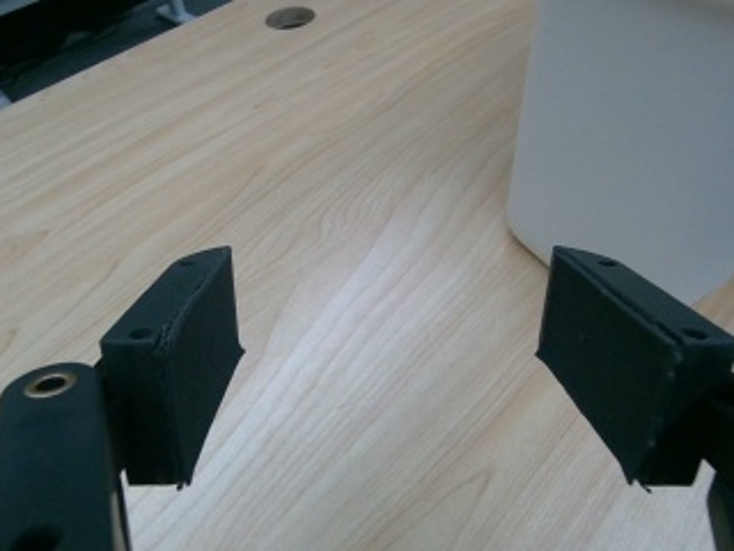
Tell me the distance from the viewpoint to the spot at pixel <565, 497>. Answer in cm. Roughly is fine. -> 20
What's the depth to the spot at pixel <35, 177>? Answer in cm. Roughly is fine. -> 35
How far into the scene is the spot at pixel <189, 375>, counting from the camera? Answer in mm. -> 80
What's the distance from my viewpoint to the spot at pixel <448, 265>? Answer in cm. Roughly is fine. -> 27
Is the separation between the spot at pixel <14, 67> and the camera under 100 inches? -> Yes.
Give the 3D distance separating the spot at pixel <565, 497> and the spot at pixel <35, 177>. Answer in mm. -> 384
